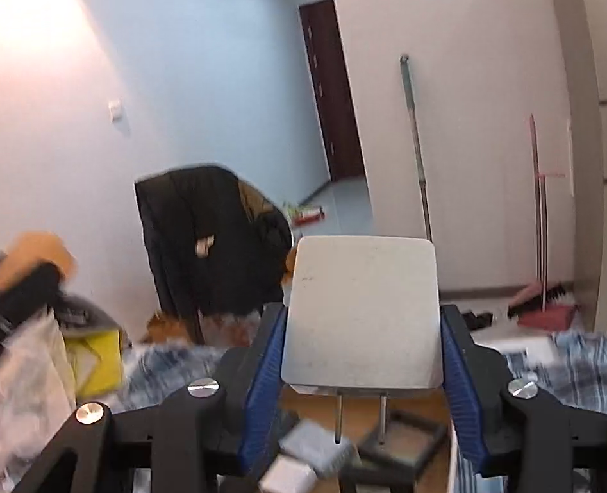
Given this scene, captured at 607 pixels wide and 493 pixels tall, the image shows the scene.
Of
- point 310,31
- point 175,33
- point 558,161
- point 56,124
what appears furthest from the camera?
point 310,31

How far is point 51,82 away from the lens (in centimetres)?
153.4

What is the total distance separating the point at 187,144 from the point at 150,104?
40.8 cm

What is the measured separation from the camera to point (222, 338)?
2.019 meters

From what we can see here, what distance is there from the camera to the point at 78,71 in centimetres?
168.0

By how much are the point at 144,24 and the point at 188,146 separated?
0.882 meters

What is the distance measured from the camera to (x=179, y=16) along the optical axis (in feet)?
7.692

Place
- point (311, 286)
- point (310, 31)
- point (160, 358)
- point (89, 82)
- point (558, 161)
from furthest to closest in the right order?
point (310, 31), point (89, 82), point (558, 161), point (160, 358), point (311, 286)

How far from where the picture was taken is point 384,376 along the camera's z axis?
0.103 meters

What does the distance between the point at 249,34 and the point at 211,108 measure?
99.5cm

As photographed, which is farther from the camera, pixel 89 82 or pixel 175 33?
pixel 175 33

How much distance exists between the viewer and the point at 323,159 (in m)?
4.589

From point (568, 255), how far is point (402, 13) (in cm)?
132.4

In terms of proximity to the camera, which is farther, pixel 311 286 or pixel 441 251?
pixel 441 251

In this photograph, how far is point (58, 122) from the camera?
160.7 centimetres

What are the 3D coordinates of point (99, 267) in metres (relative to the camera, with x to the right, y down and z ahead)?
(-1.076, 0.129, 1.876)

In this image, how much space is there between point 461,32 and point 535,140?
0.556 metres

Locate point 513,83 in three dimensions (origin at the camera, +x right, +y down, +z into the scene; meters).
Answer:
(0.853, -0.667, 1.350)

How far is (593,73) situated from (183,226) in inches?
64.01

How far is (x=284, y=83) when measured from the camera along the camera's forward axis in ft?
12.388

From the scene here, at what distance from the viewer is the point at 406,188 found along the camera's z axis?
1720 millimetres

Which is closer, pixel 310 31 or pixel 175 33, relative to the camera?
pixel 175 33

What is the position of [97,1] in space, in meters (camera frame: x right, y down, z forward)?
(-1.232, -1.327, 1.696)
